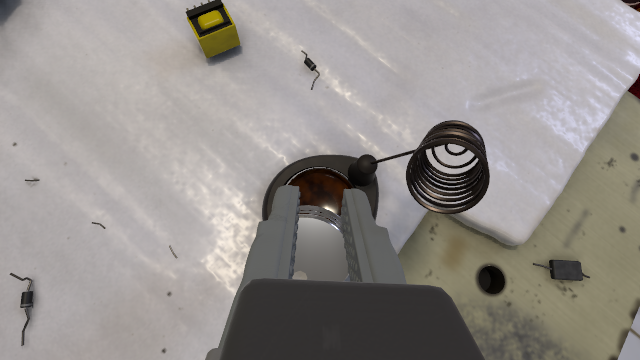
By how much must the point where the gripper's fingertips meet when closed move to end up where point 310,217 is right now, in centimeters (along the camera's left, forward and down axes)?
(0.5, 1.0, 0.9)

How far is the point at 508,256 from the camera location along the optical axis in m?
0.24

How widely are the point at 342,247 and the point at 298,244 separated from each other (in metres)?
0.03

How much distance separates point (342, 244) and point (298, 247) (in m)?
0.03

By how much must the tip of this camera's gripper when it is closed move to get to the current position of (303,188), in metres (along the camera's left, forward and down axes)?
(0.011, 0.040, -0.006)

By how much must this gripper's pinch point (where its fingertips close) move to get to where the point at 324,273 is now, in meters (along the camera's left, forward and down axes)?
(-0.002, 0.023, 0.043)

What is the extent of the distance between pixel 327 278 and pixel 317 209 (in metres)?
0.04

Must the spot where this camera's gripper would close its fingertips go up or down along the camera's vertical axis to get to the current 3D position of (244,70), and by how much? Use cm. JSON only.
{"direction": "up", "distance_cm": 9.1}

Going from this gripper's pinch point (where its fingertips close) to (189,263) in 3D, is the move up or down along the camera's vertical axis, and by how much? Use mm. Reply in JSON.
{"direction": "down", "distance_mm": 41}

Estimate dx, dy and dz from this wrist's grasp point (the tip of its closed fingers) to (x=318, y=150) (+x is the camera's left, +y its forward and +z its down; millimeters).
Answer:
(1, 63, -32)

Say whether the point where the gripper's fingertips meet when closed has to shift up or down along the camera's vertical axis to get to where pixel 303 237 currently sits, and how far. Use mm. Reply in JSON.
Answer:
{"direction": "down", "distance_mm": 21}

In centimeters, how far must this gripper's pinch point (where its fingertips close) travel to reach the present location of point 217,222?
8.4

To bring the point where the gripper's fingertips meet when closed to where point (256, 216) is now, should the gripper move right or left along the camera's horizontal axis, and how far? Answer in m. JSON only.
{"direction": "left", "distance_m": 0.042}

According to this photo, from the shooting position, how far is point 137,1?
0.25m

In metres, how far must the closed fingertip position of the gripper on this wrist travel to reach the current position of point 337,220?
0.02

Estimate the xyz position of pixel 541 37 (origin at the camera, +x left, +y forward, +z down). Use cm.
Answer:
(-17.7, 26.5, -11.4)

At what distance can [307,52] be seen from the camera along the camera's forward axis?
250mm

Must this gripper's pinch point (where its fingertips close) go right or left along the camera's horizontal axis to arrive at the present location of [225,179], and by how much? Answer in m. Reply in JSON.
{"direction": "left", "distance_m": 0.064}

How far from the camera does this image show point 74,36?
9.56 inches

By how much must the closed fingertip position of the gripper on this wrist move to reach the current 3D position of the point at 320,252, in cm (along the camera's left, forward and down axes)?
(0.0, 1.8, 2.9)
